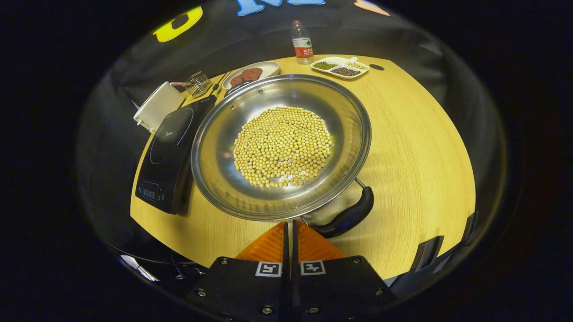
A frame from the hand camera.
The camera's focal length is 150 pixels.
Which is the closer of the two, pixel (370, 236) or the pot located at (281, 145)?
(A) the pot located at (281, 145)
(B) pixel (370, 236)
(B)
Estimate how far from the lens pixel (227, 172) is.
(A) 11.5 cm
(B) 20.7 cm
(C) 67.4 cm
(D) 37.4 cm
(B)
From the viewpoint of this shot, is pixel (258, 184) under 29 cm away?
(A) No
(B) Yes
(B)
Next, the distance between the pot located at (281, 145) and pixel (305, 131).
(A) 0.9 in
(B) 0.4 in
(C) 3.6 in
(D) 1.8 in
(D)
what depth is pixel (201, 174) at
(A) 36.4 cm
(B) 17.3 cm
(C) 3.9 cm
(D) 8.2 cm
(B)
